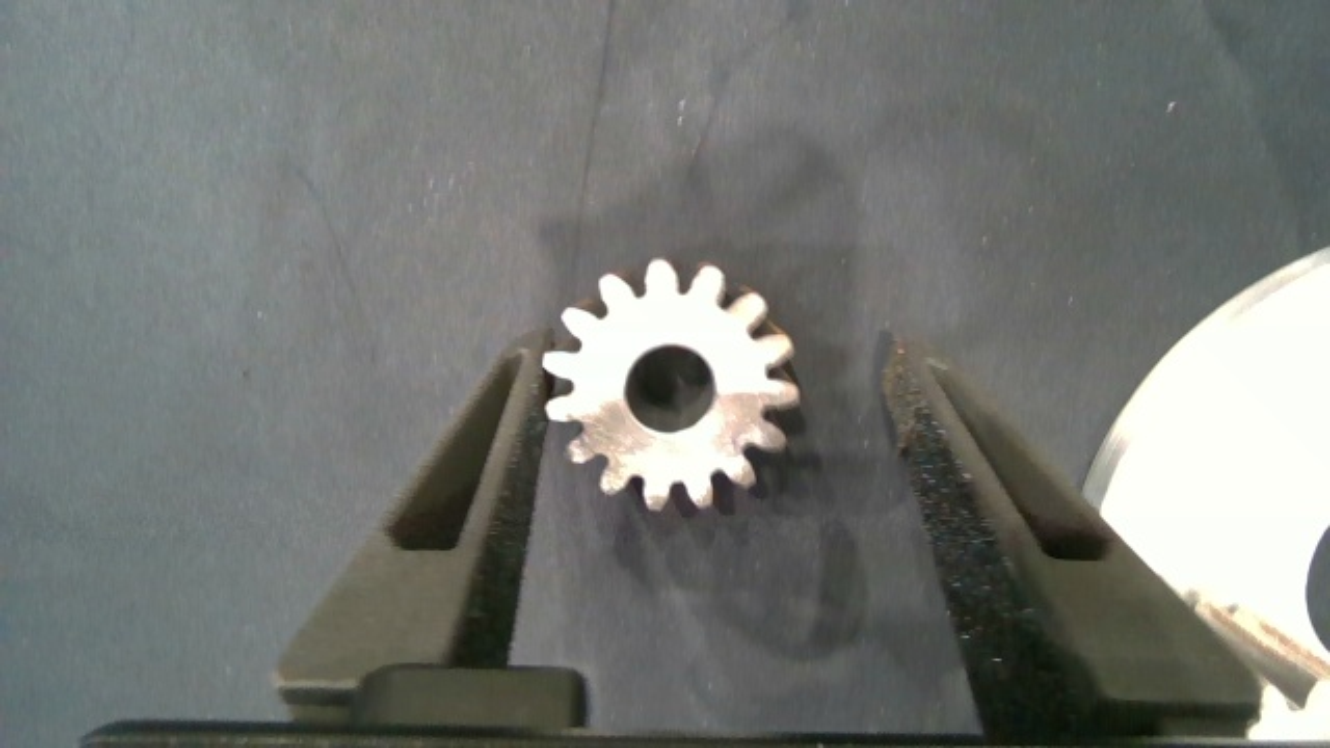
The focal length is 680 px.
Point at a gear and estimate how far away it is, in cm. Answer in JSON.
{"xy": [672, 395], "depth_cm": 13.5}
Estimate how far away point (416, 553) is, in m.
0.077
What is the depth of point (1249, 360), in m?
0.129
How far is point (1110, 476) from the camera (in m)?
0.138
